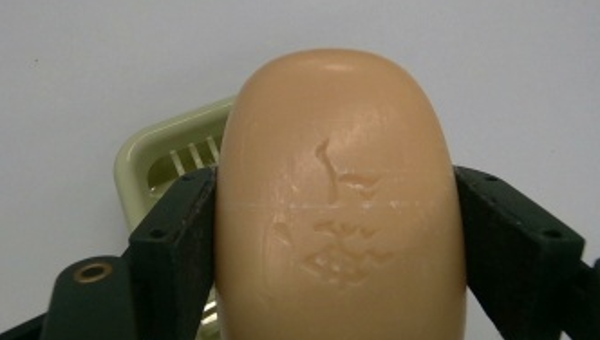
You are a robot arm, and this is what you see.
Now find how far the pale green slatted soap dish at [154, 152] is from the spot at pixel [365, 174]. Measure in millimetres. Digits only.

118

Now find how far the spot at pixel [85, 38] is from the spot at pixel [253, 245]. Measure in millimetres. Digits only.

213

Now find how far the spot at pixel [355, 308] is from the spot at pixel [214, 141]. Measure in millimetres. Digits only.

124

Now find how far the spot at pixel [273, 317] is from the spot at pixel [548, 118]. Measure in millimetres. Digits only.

211

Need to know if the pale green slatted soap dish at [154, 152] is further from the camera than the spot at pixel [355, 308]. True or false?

True.

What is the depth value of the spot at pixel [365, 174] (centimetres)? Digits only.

7.7

